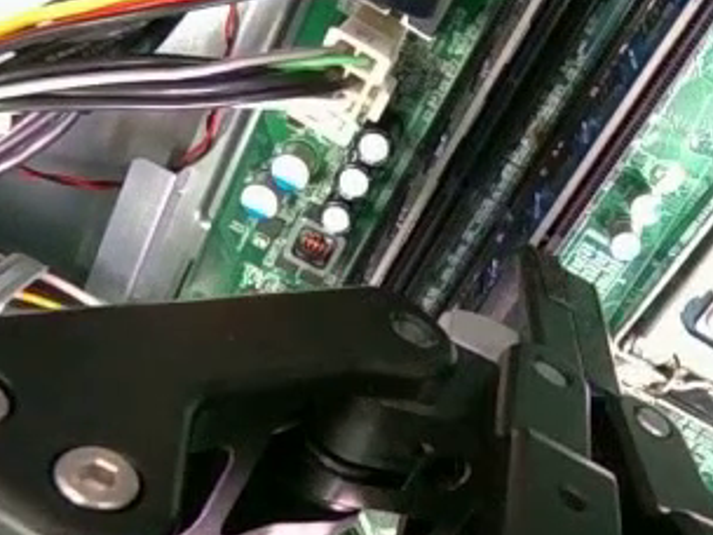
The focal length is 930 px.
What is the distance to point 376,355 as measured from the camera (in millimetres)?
110

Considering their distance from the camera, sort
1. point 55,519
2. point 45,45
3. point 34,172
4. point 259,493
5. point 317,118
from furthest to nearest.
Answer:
1. point 34,172
2. point 317,118
3. point 45,45
4. point 259,493
5. point 55,519

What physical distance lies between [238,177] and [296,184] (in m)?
0.02

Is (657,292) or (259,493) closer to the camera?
(259,493)

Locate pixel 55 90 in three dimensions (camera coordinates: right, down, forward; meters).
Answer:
(-0.044, -0.025, 0.146)

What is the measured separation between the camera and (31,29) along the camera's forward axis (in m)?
0.15

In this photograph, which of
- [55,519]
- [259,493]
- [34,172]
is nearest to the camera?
[55,519]

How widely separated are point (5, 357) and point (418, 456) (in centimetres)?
4.9

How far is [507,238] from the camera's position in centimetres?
19.4

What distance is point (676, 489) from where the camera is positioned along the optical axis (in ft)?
0.36

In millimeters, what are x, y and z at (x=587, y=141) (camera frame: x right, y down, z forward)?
(46, -25, 182)

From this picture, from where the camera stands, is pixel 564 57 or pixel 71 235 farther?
pixel 71 235

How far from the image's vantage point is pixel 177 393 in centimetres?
8.9

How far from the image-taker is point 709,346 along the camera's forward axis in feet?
0.65

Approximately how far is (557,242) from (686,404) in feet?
0.17

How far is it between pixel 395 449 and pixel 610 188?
0.335ft

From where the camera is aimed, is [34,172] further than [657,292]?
Yes

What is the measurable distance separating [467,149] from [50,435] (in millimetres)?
125

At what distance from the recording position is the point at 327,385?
0.10 m

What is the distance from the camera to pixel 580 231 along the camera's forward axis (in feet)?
0.65

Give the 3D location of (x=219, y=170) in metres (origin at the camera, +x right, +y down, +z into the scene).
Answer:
(-0.030, -0.021, 0.216)

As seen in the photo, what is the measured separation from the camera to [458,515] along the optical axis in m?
0.11

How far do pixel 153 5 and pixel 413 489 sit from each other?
79 millimetres
